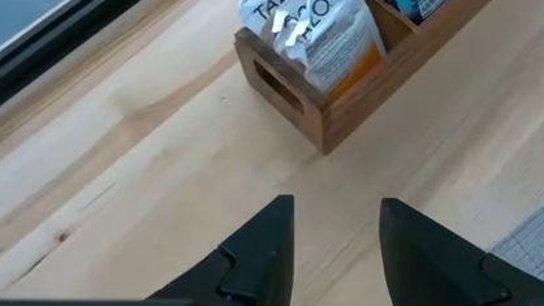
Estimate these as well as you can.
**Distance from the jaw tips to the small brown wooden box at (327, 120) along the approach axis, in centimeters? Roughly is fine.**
14

